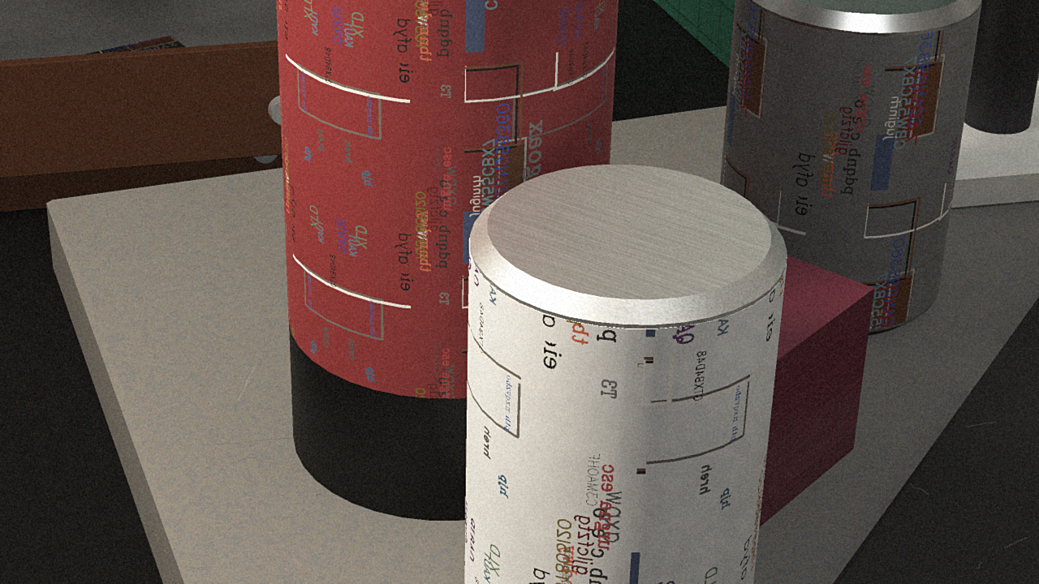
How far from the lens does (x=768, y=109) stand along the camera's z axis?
610 mm

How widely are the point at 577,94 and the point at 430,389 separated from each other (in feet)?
0.289

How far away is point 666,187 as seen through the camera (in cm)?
48.7

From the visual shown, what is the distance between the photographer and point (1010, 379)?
600 millimetres

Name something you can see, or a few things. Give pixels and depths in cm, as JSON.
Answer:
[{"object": "can", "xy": [619, 380], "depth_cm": 44.6}]

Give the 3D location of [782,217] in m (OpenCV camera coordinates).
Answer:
(0.081, -0.023, 0.622)

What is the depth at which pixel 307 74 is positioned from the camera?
503mm

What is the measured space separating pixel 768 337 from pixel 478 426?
7.2 centimetres

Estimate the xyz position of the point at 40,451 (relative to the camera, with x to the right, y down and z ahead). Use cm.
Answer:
(-39.4, 13.1, 165.9)

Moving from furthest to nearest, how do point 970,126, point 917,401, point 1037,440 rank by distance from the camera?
1. point 970,126
2. point 917,401
3. point 1037,440

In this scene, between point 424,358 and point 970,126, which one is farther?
point 970,126

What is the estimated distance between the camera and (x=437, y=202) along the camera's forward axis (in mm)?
503

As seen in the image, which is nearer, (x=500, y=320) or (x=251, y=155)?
(x=500, y=320)

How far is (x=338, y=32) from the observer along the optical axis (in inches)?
19.23

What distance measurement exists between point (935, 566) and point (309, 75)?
203mm

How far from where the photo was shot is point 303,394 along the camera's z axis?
55.9 centimetres

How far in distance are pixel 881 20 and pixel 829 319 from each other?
0.320 ft

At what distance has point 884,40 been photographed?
23.05 inches
